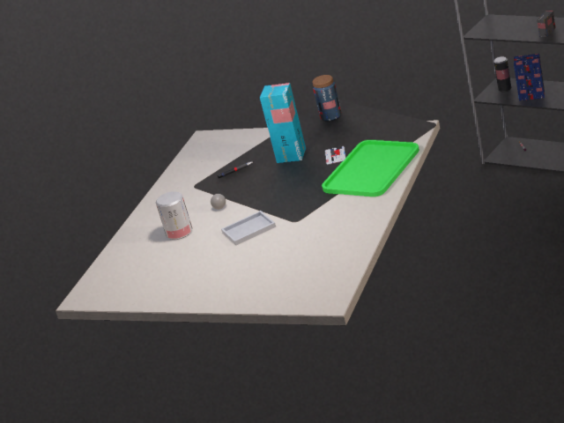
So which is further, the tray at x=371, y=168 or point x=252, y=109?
point x=252, y=109
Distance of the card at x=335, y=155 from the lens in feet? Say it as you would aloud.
twelve feet
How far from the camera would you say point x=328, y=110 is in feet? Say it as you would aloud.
twelve feet
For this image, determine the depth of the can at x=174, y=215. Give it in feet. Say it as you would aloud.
eleven feet
